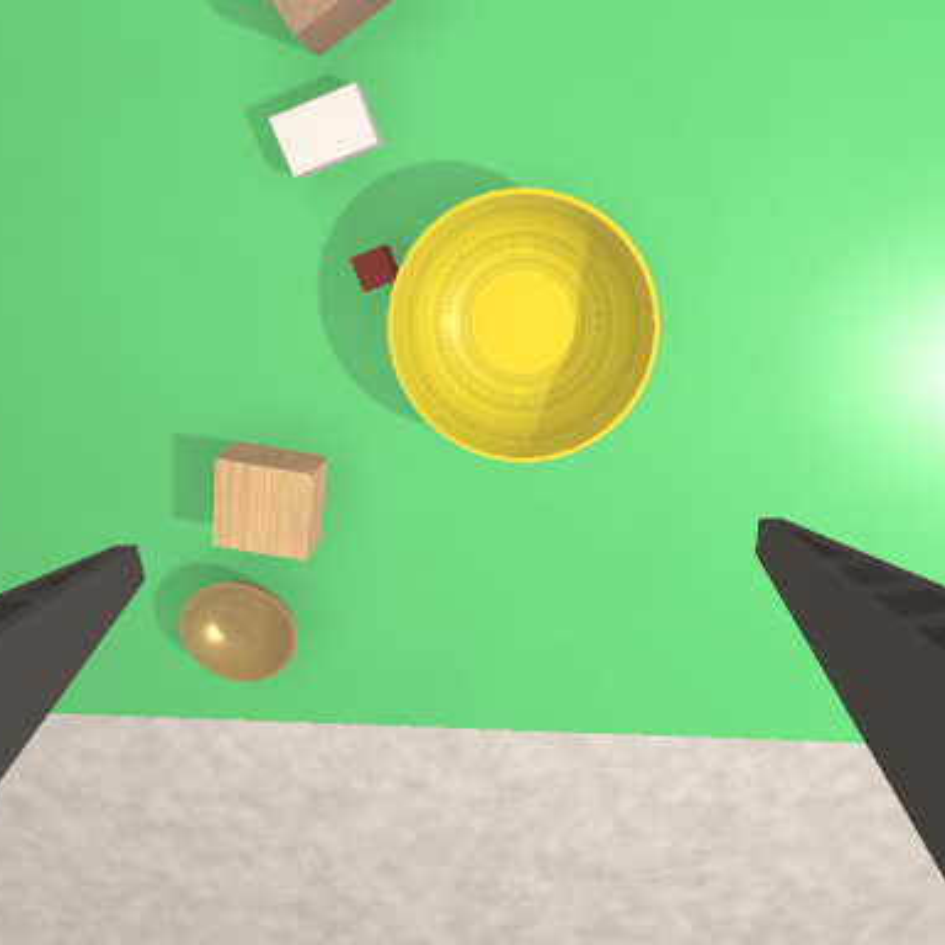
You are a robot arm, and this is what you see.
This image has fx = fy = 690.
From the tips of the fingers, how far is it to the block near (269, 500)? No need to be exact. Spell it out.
Thirty-six centimetres.

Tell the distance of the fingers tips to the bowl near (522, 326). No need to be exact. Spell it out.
Thirty-four centimetres.

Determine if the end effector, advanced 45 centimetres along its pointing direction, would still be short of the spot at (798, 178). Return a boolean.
False

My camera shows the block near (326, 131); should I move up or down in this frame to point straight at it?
Up.

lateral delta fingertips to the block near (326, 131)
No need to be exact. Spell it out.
Nine centimetres left.

